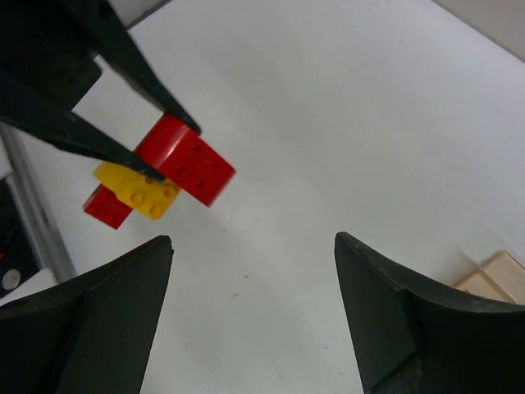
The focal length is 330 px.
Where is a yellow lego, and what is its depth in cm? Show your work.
Position in the image: (148, 196)
Edge pixels: (100, 164), (169, 204)
Span in pixels = √((169 - 100)² + (204 - 164)²) = 80 px
True span ≈ 5.4 cm
Distance = focal length · true span / span in pixels = 330 · 5.4 / 80 = 22.3 cm
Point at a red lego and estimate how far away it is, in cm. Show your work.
Position in the image: (102, 205)
Edge pixels: (91, 196), (122, 221)
Span in pixels = √((122 - 91)² + (221 - 196)²) = 40 px
True span ≈ 3.1 cm
Distance = focal length · true span / span in pixels = 330 · 3.1 / 40 = 25.6 cm
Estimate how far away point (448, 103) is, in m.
0.442
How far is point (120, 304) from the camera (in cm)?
9.8
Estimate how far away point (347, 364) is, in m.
0.368
